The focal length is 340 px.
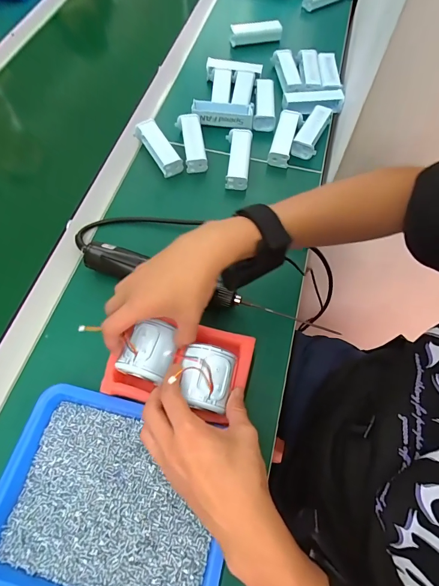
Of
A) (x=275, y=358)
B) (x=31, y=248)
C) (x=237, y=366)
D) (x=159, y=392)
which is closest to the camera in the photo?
(x=159, y=392)

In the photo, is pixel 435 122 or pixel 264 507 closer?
pixel 264 507

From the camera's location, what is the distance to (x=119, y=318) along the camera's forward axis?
0.311 meters

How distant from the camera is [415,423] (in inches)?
12.28

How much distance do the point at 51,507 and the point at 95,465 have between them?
0.052 meters

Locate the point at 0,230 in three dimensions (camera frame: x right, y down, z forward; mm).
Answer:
(-878, -249, 1354)

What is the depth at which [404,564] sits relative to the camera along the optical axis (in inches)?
10.10

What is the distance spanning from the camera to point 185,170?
0.531 m

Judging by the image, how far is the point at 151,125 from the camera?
0.542 metres

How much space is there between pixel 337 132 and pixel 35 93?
1900 mm

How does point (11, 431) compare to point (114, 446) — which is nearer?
point (114, 446)

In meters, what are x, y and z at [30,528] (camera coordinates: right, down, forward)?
(-0.178, 0.221, 0.318)

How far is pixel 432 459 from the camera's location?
10.71 inches

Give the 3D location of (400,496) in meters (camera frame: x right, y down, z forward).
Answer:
(0.151, 0.169, 0.280)

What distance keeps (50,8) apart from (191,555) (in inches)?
53.93

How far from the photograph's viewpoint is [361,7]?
0.816 m

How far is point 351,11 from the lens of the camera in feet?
2.858

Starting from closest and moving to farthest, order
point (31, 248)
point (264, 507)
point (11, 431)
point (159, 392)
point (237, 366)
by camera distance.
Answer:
point (264, 507)
point (159, 392)
point (237, 366)
point (11, 431)
point (31, 248)

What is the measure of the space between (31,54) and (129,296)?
203.8 cm

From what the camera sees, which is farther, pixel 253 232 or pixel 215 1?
pixel 215 1

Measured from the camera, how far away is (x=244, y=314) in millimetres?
410

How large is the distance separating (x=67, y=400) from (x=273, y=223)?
0.284 m

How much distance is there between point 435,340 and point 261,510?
20.8 centimetres
